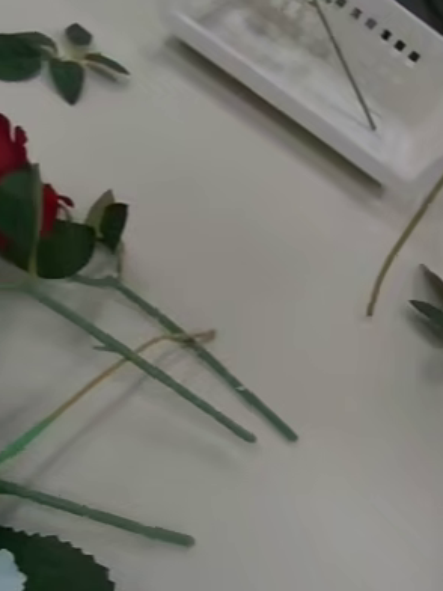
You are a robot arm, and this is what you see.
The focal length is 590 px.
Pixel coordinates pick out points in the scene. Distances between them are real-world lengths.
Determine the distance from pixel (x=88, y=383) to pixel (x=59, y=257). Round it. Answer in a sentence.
The real-world distance between pixel (x=88, y=383) and pixel (x=59, y=257) is approximately 8 centimetres.
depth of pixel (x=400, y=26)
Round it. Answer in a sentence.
In camera coordinates, pixel (x=400, y=26) has a depth of 79 centimetres.
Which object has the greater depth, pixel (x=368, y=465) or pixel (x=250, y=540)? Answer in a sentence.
Comparing pixel (x=368, y=465) with pixel (x=250, y=540), the object at greater depth is pixel (x=368, y=465).
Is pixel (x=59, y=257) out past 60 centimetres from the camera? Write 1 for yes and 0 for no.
0
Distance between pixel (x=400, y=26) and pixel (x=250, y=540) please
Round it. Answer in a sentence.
The actual distance between pixel (x=400, y=26) and pixel (x=250, y=540) is close to 71 centimetres.
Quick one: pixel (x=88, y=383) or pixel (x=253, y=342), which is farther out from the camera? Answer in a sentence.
Between pixel (x=253, y=342) and pixel (x=88, y=383), the more distant from the lens is pixel (x=253, y=342).
